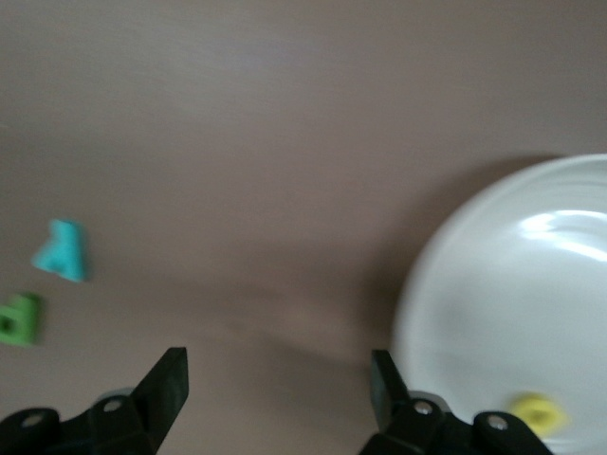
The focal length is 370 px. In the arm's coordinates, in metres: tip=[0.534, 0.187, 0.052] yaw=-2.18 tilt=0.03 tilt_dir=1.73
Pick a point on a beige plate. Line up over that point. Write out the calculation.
Beige plate: at (493, 285)
Spot straight below the gripper: (289, 313)
Gap right in the image ≈ 0.120 m
Gap up in the image ≈ 0.019 m
Image right, in the arm's axes = (cos(yaw), sin(yaw)) = (cos(-2.18), sin(-2.18)) = (-0.572, -0.820)
Image up, in the arm's axes = (-sin(yaw), cos(yaw)) = (0.820, -0.572)
Move = gap right × image right + gap up × image up = 0.120 × (-0.572, -0.820) + 0.019 × (0.820, -0.572) = (-0.053, -0.109) m
Target = tip + move = (0.534, 0.187) + (-0.053, -0.109) = (0.481, 0.078) m
Length of the move = √((-0.053)² + (-0.109)²) = 0.121 m
Already lined up (within 0.02 m)? 0.121 ≥ 0.02, so no
